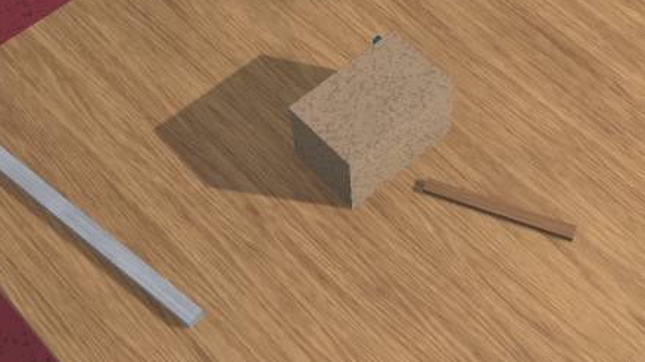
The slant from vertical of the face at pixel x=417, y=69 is 90°.
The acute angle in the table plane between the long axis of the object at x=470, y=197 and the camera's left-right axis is 23°.
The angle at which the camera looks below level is 60°.
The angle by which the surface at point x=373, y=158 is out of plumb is 0°.
